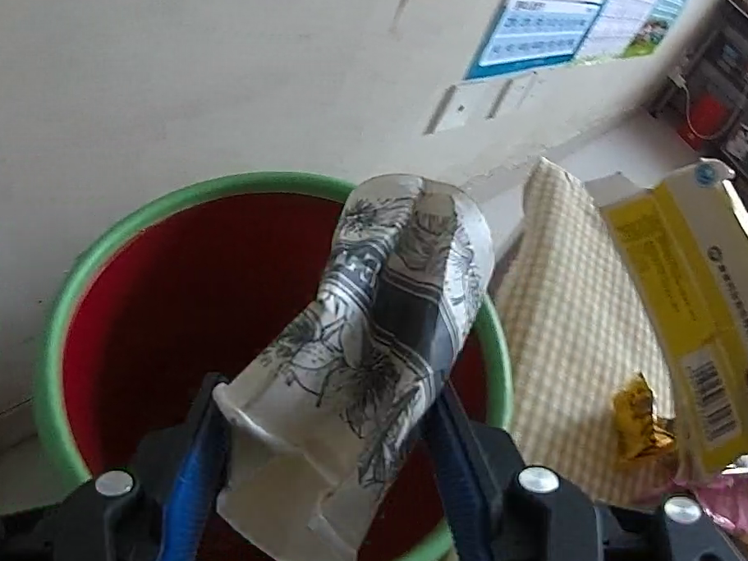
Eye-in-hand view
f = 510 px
Input: Which way sideways should the carton at (700,309) move so that it sits halfway across the photo horizontally?
Output: left
Input: Toward the crushed paper cup: must the red bin at (135,335) shift left or right in the frame?
Output: right
Input: Would a finger opening of 57 mm be too small for the crushed paper cup?
Output: no
Input: Suppose the carton at (700,309) doesn't move. Would the red bin at (135,335) have to travel farther from the camera or closer to the camera to reach it?
Output: closer
Input: Does sliding the red bin at (135,335) across to the crushed paper cup bring it closer to the camera or take it farther from the camera?
Output: closer
